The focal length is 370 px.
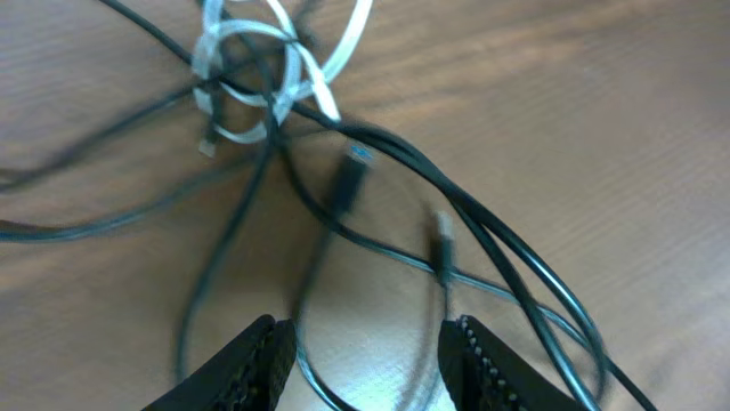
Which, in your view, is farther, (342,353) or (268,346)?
(342,353)

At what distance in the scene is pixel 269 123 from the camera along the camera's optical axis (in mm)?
203

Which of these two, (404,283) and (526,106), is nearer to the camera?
(404,283)

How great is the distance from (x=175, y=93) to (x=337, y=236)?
0.118 meters

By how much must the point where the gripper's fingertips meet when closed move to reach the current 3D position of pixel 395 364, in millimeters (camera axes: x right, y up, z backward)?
(14, -44, -87)

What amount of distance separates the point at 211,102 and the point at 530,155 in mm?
185

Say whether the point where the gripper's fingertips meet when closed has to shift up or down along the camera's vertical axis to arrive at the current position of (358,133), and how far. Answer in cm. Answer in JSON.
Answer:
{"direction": "up", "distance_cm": 7.4}

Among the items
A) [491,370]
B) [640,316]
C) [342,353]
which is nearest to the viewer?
[491,370]

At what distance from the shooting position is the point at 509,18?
24.0 cm

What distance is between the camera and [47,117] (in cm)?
18.8

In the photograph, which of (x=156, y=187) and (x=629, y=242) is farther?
(x=629, y=242)

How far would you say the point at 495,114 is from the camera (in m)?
0.222

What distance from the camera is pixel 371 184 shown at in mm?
202

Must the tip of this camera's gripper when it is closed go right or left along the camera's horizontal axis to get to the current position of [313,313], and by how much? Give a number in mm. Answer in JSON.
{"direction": "left", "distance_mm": 26}

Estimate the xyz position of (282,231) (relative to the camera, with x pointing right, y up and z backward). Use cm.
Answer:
(-4.4, -1.3, -19.0)

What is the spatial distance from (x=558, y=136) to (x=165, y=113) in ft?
0.740

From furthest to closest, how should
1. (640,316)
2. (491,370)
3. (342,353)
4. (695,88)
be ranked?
1. (695,88)
2. (640,316)
3. (342,353)
4. (491,370)

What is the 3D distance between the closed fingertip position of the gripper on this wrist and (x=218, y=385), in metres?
0.043

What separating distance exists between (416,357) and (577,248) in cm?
11.1

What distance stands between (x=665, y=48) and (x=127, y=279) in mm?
358

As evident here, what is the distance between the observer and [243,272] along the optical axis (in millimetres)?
183

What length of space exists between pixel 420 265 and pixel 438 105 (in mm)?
95

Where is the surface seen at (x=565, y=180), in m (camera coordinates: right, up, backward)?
(0.116, 0.015, -0.218)

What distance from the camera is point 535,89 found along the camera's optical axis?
230mm

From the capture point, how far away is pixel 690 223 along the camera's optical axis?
0.728 feet

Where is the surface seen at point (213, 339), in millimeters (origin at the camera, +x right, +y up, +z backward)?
(-73, -63, -175)

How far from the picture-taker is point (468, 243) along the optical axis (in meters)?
0.201
